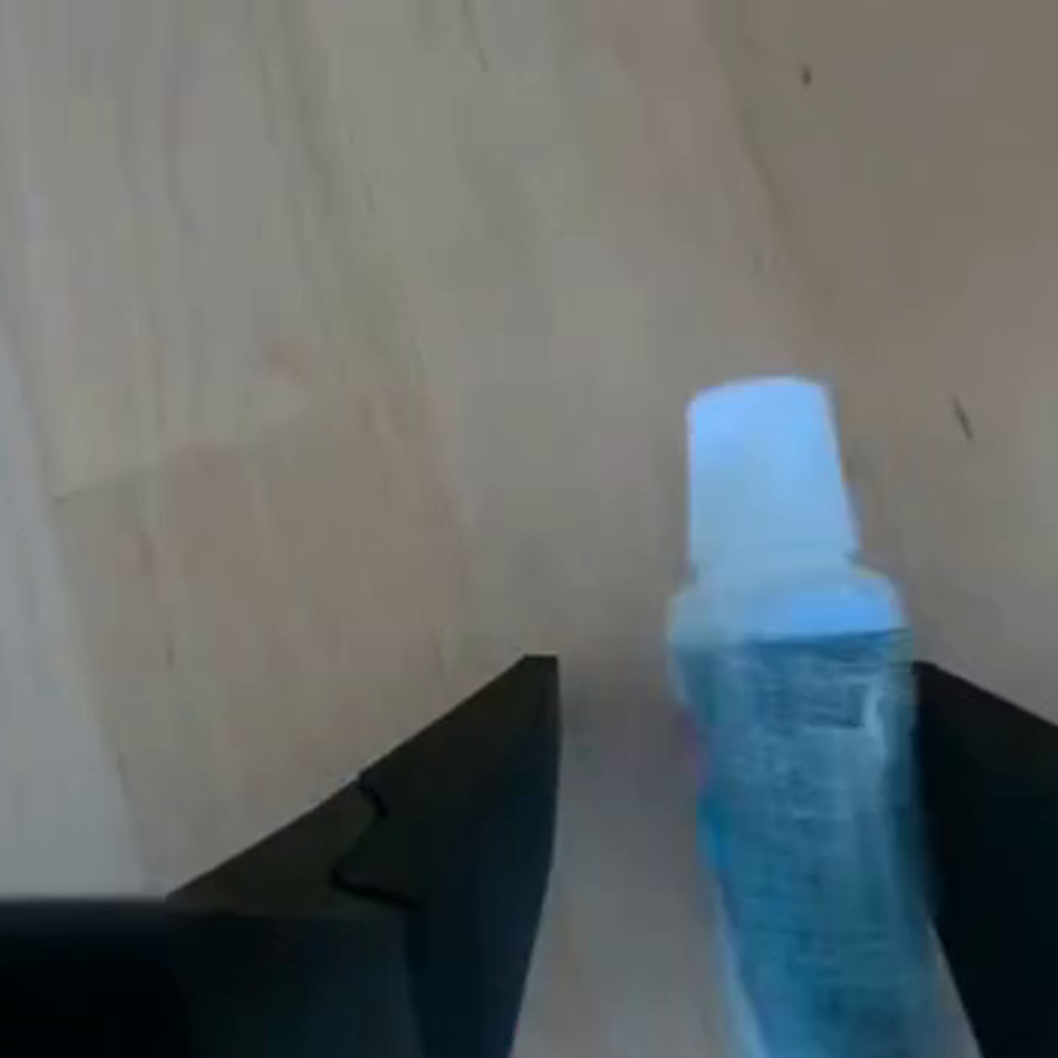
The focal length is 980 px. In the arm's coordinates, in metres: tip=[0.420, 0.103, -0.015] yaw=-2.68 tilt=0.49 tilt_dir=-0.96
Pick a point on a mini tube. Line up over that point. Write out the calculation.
Mini tube: pixel (797, 788)
Where the gripper would land: (737, 705)
Gap right in the image: about 0.006 m
Gap up in the image: about -0.008 m
Image right, in the arm's axes = (cos(yaw), sin(yaw)) = (cos(-2.68), sin(-2.68)) = (-0.895, -0.445)
Image up, in the arm's axes = (-sin(yaw), cos(yaw)) = (0.445, -0.895)
Move = gap right * image right + gap up * image up = 0.006 * (-0.895, -0.445) + (-0.008) * (0.445, -0.895) = (-0.009, 0.004) m
New position = tip + move = (0.420, 0.103) + (-0.009, 0.004) = (0.411, 0.107) m
Length of the move = sqrt((-0.009)^2 + 0.004^2) = 0.010 m
Lined up before moving (within 0.02 m)? 0.010 < 0.02, so yes
